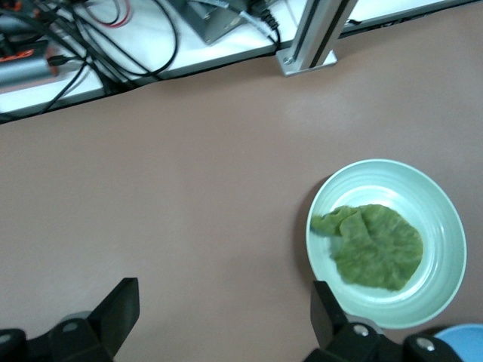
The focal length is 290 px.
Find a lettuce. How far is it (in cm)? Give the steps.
Position in the image: (377, 246)
Edge pixels: (330, 239), (422, 253)
Apparent span = √((422 − 330)² + (253 − 239)²) = 93 px
Real span ≈ 11.6 cm
Depth = focal length × real span / apparent span = 290 × 11.6 / 93 = 36.2 cm
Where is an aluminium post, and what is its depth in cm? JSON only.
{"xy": [312, 38], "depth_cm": 35.0}
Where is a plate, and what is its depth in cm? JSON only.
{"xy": [444, 219], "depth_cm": 36.7}
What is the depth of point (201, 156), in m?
0.380
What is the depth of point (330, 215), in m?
0.352
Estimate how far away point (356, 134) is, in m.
0.405
